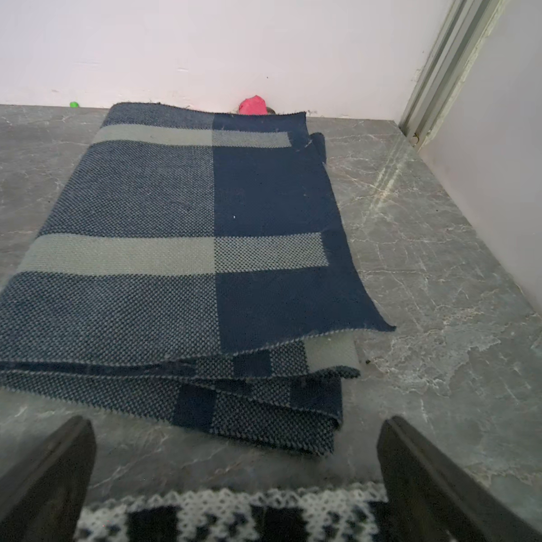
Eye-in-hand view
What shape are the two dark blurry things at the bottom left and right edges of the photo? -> They are long with rounded tips, like a pair of fingers.
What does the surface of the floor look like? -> It is grey with a mottled, marble-like pattern and pale veins.
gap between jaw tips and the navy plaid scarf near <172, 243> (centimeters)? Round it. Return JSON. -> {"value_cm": 14}
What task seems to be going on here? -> Folding or handling cloth
